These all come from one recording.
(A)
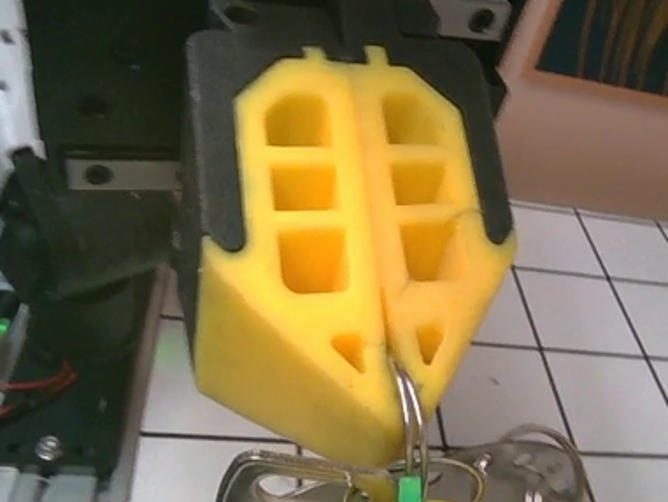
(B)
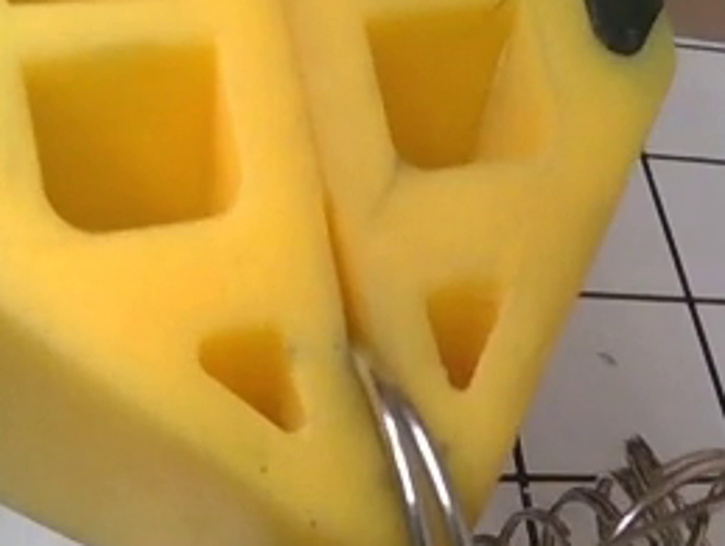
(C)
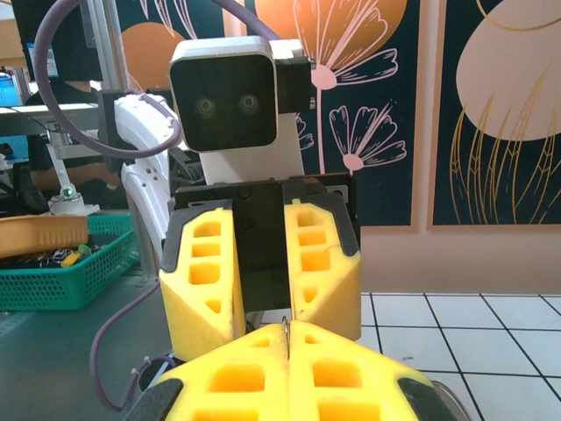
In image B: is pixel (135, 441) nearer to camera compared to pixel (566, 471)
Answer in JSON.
{"answer": true}
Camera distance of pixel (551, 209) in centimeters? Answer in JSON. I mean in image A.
{"answer_cm": 71.5}
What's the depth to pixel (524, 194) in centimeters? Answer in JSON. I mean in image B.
{"answer_cm": 6.7}
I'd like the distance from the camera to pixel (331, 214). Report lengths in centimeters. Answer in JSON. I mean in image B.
{"answer_cm": 6.4}
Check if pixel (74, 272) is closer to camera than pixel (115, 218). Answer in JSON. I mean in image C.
{"answer": true}
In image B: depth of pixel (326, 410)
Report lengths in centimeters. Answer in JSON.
{"answer_cm": 6.0}
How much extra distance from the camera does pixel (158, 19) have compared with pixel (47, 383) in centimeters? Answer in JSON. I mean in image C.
{"answer_cm": 15.9}
